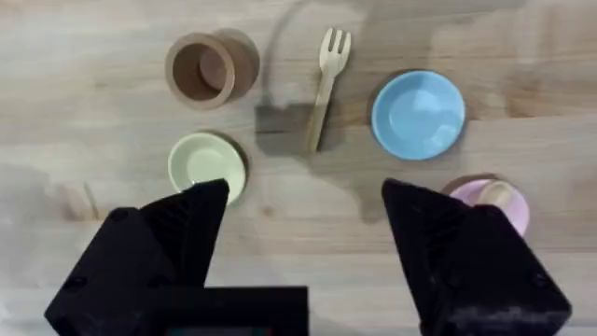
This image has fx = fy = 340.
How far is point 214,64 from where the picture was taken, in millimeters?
303
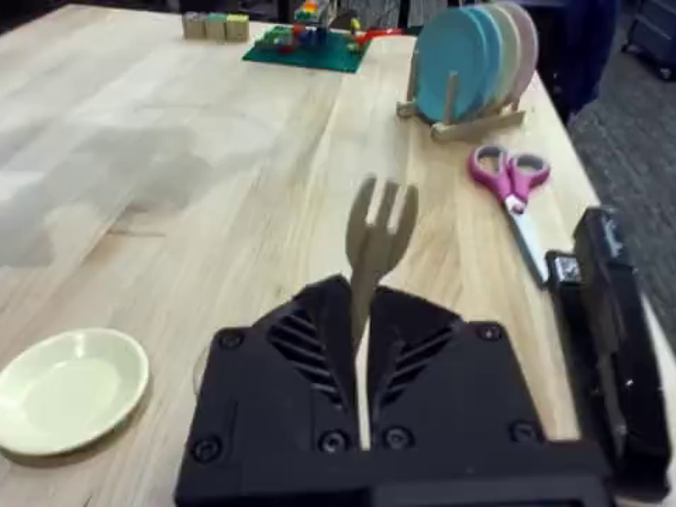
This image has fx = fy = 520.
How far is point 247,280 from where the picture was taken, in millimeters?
366
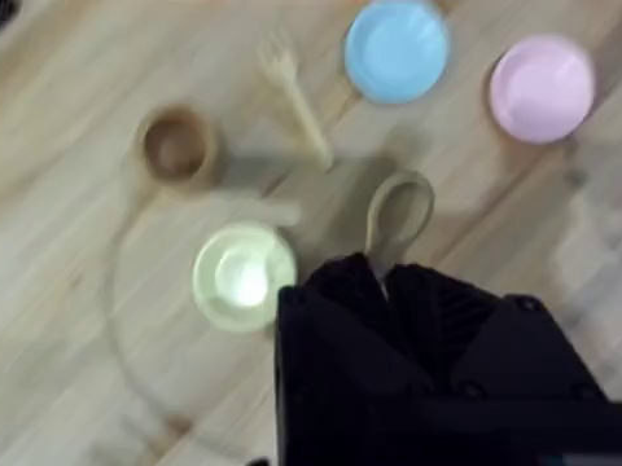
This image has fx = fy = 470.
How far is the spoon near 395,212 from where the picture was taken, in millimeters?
202
